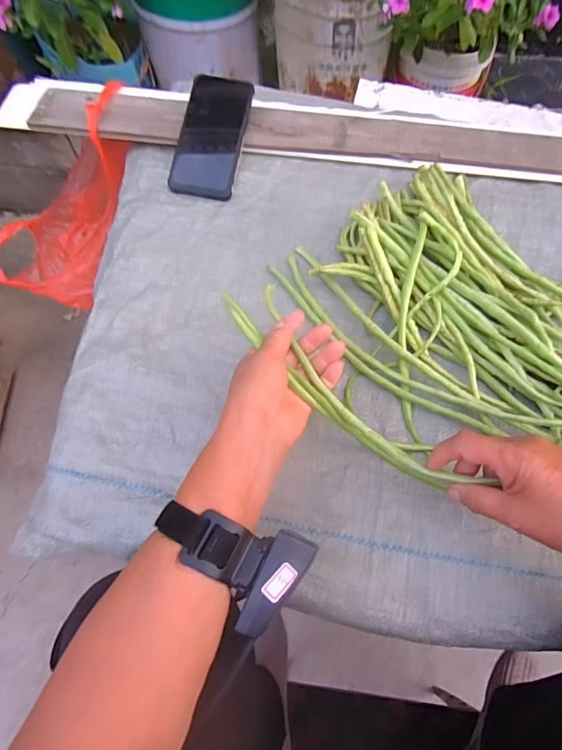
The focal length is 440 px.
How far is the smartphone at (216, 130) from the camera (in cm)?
56.7
